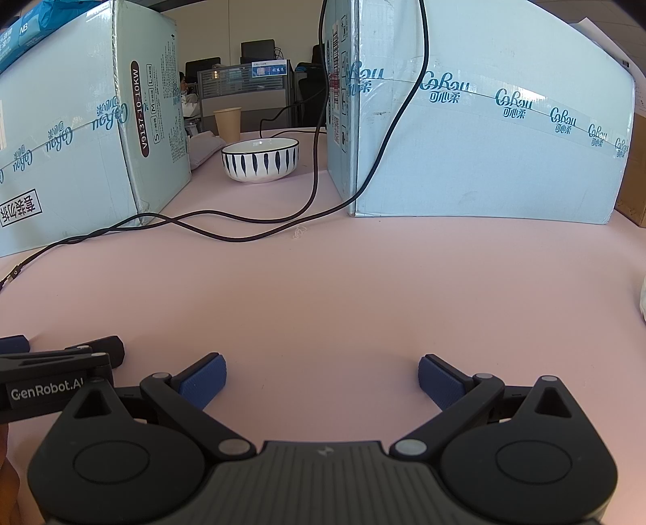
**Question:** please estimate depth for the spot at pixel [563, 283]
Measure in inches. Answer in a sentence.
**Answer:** That's 8.4 inches.

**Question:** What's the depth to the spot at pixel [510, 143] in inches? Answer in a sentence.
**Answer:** It's about 10.1 inches away.

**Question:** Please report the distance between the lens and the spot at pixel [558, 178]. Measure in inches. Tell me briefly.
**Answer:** 11.1 inches.

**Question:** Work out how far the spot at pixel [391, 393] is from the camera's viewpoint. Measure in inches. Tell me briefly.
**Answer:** Around 5.7 inches.

